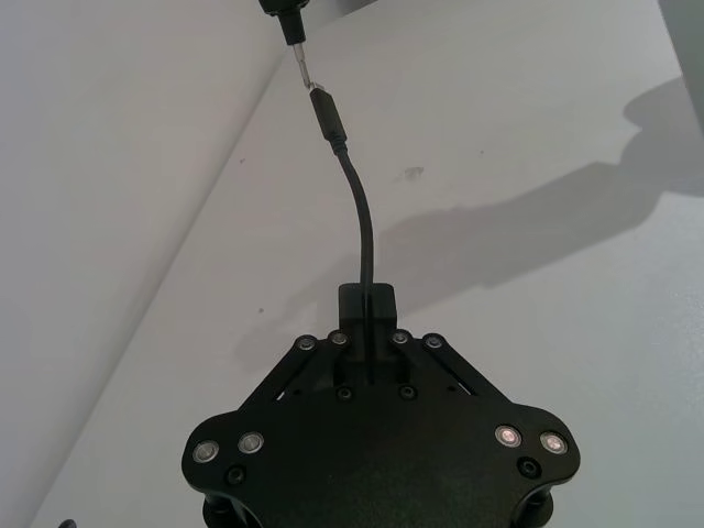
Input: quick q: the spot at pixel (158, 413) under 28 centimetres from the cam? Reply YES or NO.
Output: NO.
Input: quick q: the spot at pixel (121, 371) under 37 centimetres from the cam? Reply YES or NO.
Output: NO.
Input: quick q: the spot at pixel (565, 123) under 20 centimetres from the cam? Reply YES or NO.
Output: NO.
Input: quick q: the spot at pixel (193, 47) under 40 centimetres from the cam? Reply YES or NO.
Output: NO.
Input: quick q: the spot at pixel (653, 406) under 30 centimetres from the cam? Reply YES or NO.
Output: YES.
